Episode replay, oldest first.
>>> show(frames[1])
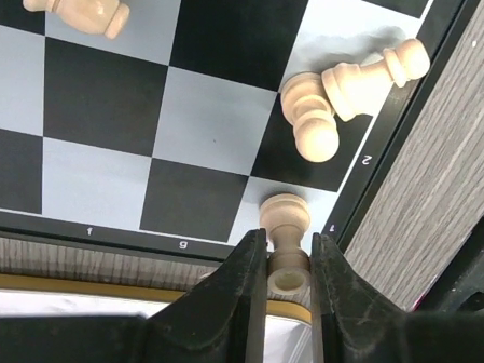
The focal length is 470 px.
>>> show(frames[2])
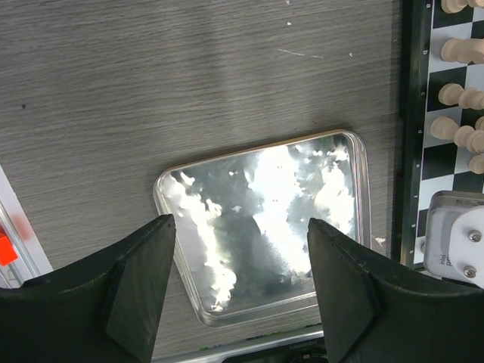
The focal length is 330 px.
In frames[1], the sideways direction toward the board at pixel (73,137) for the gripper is left.
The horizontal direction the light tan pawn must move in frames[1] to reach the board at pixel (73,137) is left.
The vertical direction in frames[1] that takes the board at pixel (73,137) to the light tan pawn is down.
